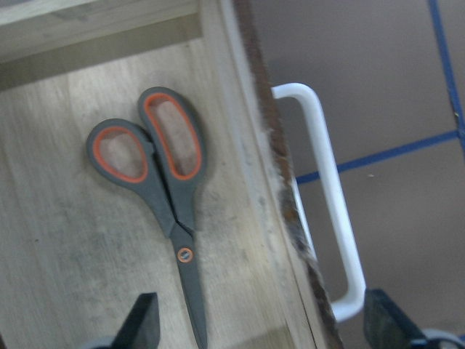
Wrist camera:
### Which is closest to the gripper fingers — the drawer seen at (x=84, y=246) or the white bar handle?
The white bar handle.

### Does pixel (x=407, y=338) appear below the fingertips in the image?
Yes.

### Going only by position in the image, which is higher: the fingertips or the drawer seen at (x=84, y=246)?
The drawer seen at (x=84, y=246).

